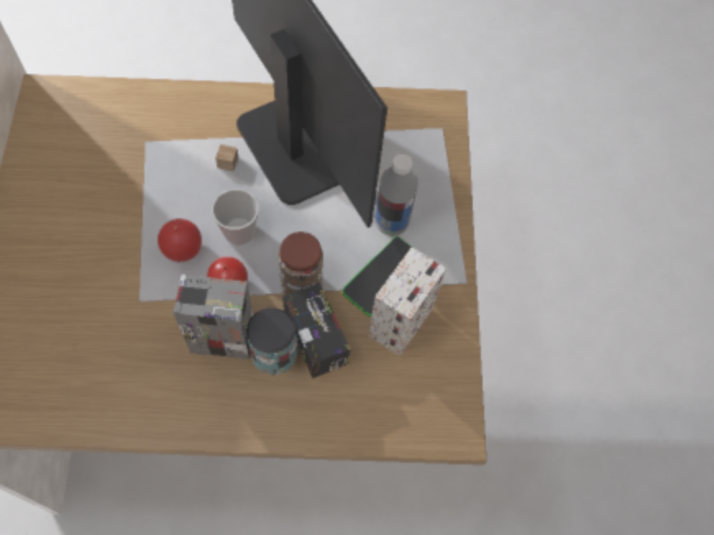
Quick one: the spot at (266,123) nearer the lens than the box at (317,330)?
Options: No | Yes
No

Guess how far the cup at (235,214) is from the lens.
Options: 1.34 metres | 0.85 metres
1.34 metres

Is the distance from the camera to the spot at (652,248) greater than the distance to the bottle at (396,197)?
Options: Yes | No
Yes

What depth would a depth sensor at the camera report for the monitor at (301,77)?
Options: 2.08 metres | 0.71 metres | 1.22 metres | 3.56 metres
1.22 metres

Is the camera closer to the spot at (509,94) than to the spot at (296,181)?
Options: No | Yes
No

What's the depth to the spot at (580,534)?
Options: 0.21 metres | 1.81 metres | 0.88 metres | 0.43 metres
1.81 metres

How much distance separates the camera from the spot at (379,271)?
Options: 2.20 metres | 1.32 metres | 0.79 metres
1.32 metres

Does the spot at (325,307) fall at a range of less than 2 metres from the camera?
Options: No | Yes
Yes

